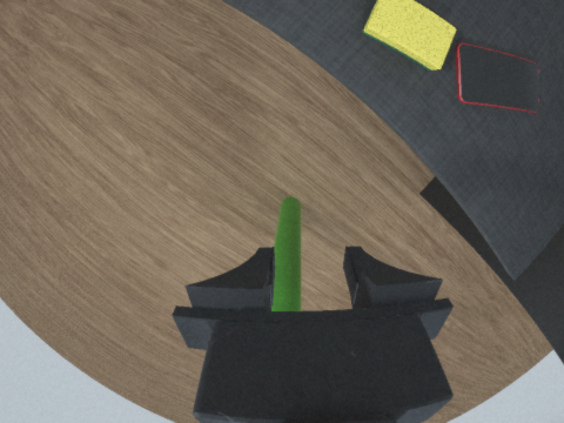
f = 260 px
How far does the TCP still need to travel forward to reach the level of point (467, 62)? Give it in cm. 15.4 centimetres
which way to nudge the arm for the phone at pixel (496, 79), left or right right
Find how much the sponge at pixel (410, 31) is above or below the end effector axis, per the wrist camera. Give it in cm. up by 15.1 centimetres
